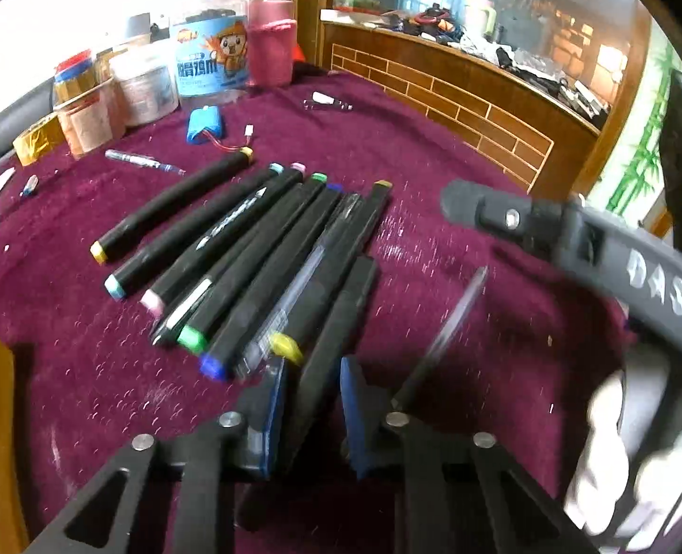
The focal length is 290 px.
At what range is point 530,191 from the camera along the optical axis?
0.689 meters

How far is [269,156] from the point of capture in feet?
0.771

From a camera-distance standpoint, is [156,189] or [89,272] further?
[156,189]

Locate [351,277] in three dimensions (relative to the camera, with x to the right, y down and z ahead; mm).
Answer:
(6, 0, 155)

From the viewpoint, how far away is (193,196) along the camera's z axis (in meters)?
0.188

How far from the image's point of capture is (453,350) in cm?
14.5

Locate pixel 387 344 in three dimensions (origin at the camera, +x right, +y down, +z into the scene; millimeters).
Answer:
(24, 34, 143)

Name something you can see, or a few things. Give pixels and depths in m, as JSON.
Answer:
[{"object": "counter", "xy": [421, 135], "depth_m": 0.287}, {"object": "black marker", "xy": [336, 320], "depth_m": 0.137}]

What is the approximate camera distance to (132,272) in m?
0.133

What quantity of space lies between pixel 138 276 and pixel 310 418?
0.398 ft

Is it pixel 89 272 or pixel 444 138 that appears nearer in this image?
pixel 89 272

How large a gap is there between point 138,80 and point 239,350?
1.147ft

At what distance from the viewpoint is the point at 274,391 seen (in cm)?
8.9

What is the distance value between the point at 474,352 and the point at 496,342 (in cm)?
1.8

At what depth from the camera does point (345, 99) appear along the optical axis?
32.5 centimetres

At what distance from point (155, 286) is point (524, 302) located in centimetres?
22.8

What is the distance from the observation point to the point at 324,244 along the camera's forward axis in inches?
6.44
